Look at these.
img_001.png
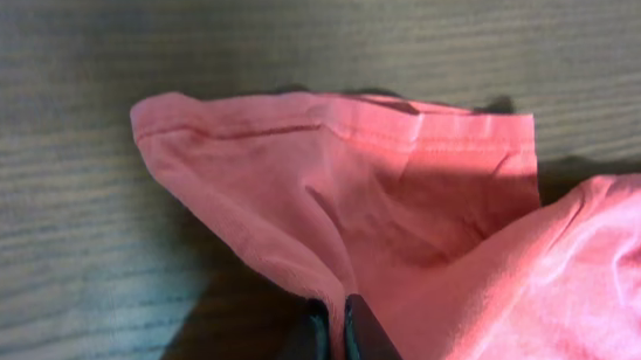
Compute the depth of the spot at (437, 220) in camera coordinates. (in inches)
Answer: ~7.2 in
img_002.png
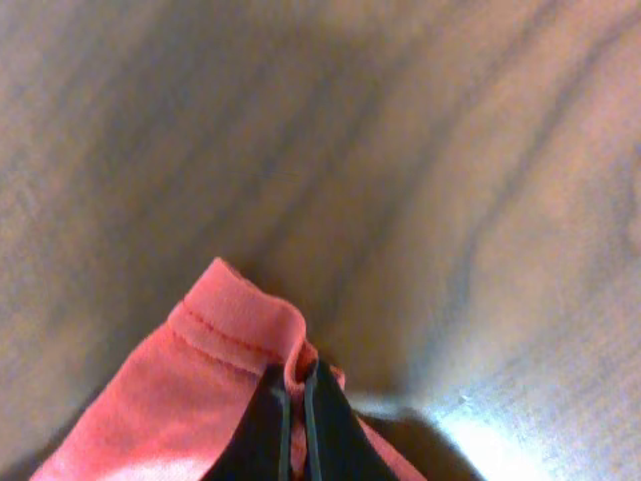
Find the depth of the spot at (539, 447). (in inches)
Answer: ~4.0 in
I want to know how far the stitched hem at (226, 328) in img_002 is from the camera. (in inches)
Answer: ~4.0 in
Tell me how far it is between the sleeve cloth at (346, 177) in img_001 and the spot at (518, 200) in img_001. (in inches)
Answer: ~3.8 in
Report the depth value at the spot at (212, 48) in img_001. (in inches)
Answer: ~6.3 in
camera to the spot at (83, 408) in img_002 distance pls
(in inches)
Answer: ~4.0 in
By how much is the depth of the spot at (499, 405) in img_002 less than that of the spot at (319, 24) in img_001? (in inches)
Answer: 2.8 in
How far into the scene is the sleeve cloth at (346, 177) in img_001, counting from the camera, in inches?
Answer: ~6.7 in
